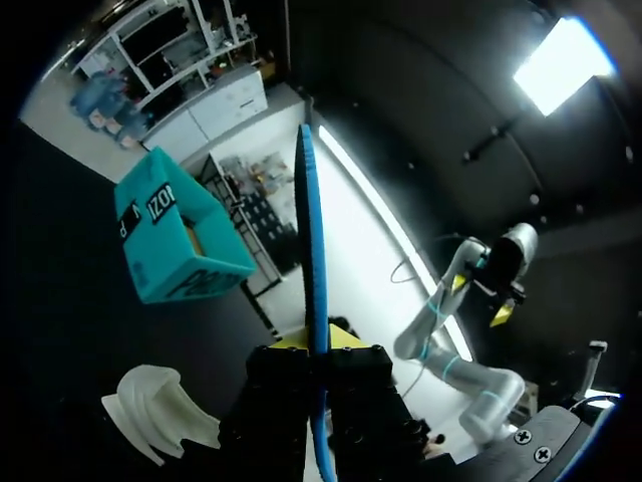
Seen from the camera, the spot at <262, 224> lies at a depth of 289 cm.
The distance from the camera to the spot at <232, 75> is 200 cm.
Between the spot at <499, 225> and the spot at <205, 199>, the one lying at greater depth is the spot at <499, 225>.
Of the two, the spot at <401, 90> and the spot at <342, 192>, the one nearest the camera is the spot at <401, 90>.
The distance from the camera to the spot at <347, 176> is 359 cm.
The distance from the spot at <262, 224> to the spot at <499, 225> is 326 cm.
